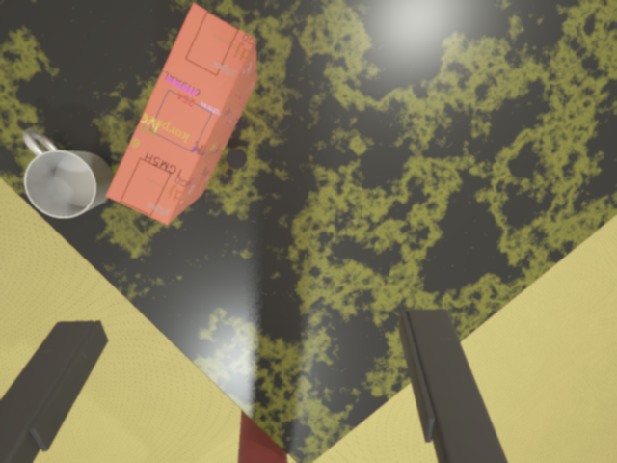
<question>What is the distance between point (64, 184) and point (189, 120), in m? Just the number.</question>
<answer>0.32</answer>
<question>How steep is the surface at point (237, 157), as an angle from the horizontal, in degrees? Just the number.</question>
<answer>0</answer>
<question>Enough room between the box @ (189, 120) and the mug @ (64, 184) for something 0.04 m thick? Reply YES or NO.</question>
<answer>YES.</answer>
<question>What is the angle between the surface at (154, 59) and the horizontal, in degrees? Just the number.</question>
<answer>0</answer>
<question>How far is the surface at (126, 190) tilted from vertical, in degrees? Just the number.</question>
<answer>90</answer>
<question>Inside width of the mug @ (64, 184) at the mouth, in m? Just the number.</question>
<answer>0.08</answer>
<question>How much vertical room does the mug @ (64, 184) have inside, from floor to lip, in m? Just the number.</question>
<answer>0.07</answer>
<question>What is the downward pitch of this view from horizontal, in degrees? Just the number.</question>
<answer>77</answer>
